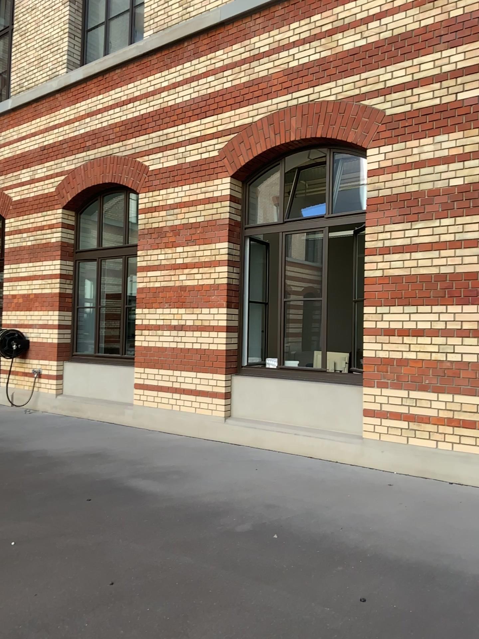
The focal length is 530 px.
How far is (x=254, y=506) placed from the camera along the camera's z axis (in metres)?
4.02

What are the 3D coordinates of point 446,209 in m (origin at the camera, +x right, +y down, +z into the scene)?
(1.84, -0.96, 4.76)

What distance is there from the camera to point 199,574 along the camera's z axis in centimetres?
295

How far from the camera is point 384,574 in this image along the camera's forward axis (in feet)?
9.72

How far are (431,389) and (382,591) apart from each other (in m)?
2.40

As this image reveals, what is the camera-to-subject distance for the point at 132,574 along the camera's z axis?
2.95 meters

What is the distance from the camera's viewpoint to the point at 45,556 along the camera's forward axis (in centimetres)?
315

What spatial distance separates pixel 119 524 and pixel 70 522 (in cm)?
35

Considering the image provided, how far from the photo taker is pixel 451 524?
3.65 meters

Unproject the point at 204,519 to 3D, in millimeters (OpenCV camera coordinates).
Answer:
(-254, 1423, 3760)

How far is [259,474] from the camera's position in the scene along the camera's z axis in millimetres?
4836

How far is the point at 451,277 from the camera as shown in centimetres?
468

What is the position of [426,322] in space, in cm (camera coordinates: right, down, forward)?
(171, 4, 489)

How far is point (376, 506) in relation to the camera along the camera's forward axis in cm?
400
